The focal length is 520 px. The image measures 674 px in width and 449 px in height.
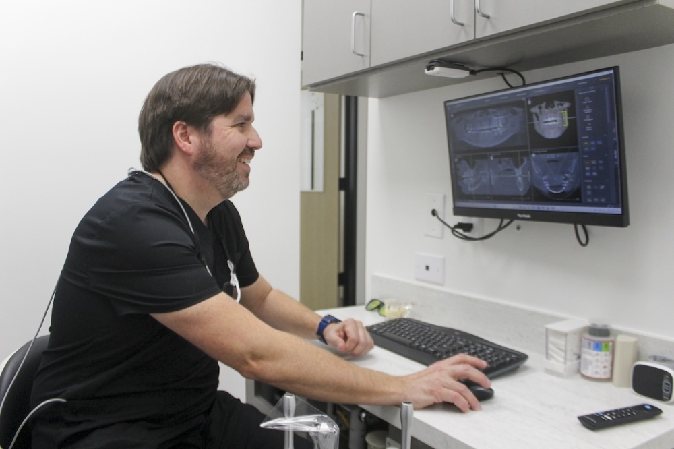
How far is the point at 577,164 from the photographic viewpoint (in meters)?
1.21

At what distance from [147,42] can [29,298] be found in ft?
3.43

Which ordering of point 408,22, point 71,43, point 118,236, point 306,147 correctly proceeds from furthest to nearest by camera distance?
point 306,147 > point 71,43 > point 408,22 > point 118,236

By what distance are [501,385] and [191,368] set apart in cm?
72

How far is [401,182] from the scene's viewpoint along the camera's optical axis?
6.26 feet

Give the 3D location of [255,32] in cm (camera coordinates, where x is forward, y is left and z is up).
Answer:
(226, 35, 84)

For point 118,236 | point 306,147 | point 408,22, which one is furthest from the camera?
point 306,147

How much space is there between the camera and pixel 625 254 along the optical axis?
4.19ft

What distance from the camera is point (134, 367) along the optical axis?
1.12 m

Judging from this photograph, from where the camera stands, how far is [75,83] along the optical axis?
1873 mm

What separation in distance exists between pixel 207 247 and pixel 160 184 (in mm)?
208

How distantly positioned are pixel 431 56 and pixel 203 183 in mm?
650

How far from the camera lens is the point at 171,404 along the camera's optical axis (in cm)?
117

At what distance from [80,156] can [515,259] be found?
1551 millimetres

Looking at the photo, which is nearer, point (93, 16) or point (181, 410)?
point (181, 410)

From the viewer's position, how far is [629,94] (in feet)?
4.10

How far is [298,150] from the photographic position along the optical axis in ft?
7.96

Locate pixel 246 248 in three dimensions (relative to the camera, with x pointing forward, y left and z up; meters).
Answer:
(1.57, 0.27, -0.07)

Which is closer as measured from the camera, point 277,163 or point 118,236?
point 118,236

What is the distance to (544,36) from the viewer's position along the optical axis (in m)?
1.11

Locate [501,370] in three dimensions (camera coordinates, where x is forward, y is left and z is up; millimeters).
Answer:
(1232, -391, -346)

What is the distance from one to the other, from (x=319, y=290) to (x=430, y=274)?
216cm

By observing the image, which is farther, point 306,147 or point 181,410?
point 306,147
